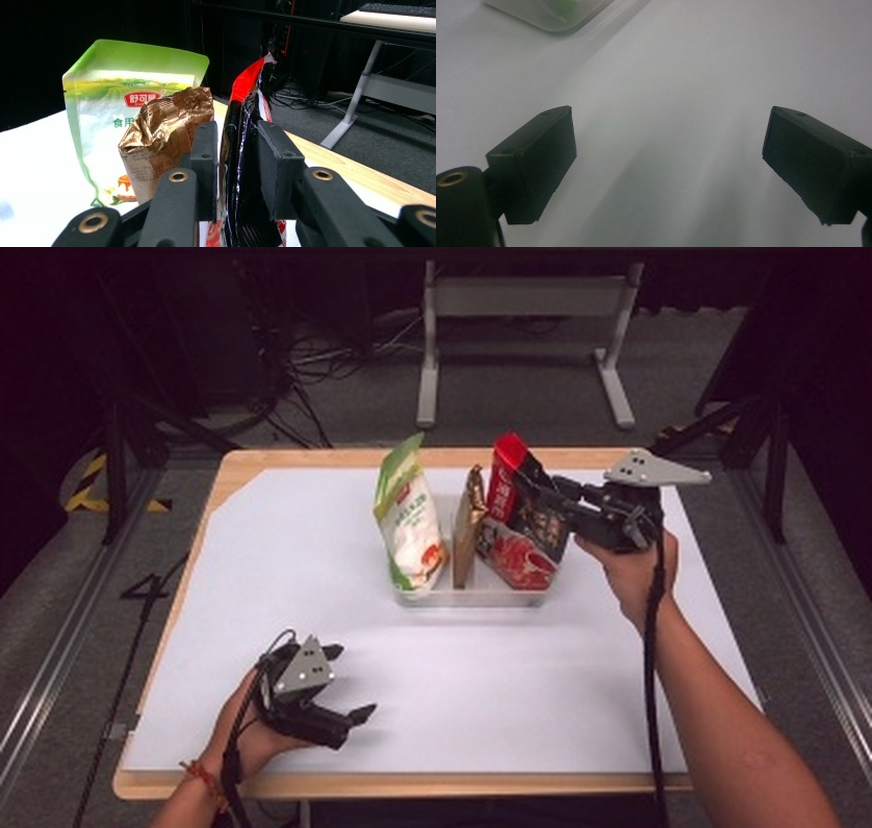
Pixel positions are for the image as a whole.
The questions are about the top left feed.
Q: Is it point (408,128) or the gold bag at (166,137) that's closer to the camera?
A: the gold bag at (166,137)
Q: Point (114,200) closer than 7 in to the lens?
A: nope
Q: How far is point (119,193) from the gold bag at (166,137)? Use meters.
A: 0.126 m
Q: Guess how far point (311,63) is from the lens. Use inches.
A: 64.8 in
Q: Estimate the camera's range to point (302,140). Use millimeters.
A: 448 mm
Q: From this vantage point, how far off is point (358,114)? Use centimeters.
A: 170.7 cm
